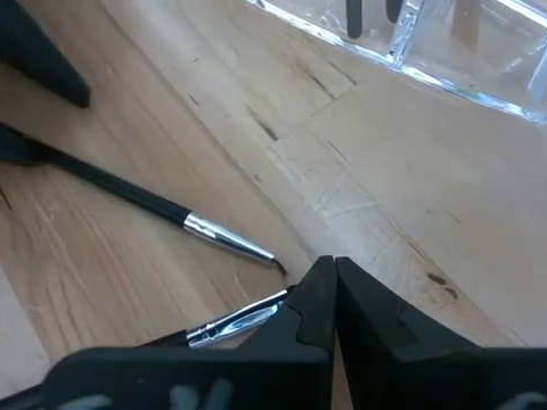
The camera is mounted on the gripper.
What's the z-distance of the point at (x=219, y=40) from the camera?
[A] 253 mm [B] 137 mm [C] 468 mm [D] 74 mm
B
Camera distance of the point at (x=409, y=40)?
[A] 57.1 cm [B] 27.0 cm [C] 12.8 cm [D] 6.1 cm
C
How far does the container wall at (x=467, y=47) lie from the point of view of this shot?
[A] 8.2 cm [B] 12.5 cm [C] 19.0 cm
B
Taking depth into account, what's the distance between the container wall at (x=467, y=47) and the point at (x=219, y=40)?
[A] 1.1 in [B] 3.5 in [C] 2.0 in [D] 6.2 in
B
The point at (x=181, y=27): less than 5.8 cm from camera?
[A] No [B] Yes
A
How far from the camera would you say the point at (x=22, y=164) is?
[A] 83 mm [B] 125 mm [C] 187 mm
B
